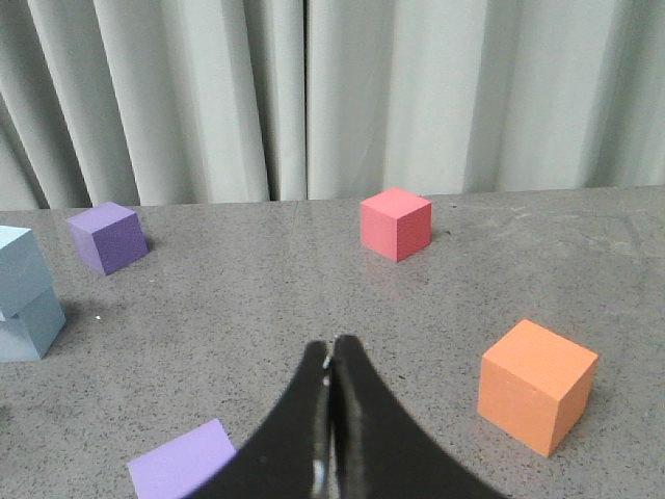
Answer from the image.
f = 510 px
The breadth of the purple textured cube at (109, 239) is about 8.1 cm.
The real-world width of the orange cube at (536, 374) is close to 8.9 cm.
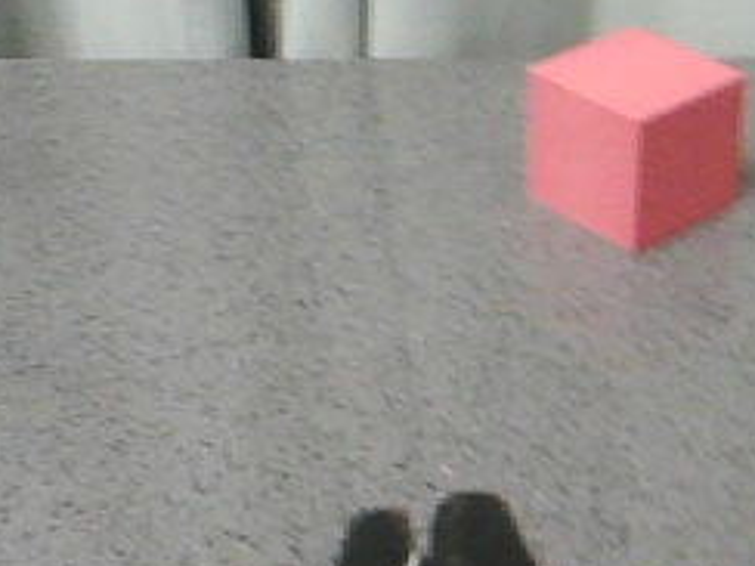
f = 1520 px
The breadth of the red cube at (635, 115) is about 8.5 cm.
